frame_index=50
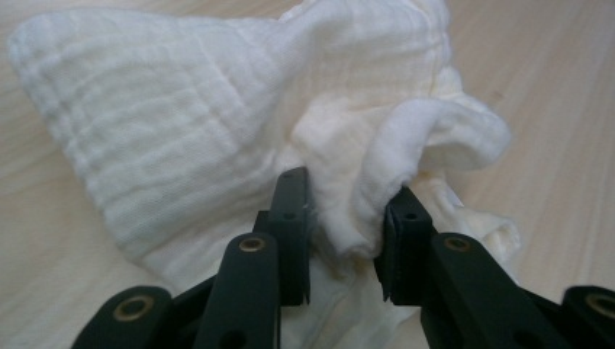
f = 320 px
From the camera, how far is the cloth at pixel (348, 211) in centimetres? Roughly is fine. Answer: 9 cm
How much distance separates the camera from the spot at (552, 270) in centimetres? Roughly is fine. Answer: 13 cm
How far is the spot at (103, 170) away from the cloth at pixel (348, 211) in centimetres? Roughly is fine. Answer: 7 cm
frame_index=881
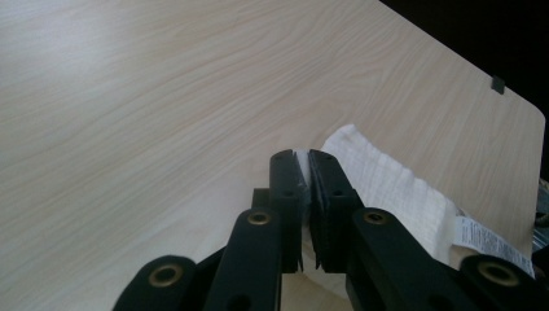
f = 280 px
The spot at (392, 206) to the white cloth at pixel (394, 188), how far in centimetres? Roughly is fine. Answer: 2 cm
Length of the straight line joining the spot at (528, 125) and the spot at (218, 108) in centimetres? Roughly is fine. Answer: 45 cm
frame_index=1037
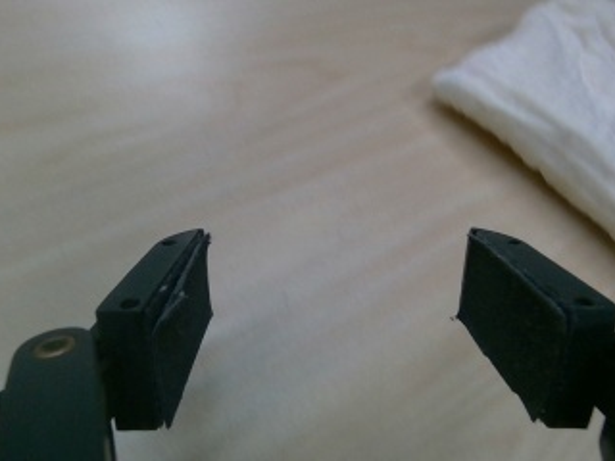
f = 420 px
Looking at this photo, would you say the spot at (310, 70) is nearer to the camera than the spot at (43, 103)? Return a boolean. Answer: false
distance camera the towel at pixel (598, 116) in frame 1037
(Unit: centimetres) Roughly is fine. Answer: 23 cm
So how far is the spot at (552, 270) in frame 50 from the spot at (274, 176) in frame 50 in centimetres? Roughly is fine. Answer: 12 cm
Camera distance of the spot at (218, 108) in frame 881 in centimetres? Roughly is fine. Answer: 27 cm
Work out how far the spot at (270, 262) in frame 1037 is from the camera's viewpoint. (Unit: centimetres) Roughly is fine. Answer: 16 cm
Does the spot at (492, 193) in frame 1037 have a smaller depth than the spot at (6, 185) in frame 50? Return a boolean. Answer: false
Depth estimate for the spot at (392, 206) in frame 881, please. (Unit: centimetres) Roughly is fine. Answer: 25 cm
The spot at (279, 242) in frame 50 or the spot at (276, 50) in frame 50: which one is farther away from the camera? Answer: the spot at (276, 50) in frame 50
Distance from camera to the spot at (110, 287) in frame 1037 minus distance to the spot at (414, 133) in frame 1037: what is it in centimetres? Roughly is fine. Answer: -7 cm
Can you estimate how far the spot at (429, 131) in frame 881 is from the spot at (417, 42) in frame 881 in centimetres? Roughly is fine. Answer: 21 cm
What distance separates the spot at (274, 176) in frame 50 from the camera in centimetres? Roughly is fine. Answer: 10 cm
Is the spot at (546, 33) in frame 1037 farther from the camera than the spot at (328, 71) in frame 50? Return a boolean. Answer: true
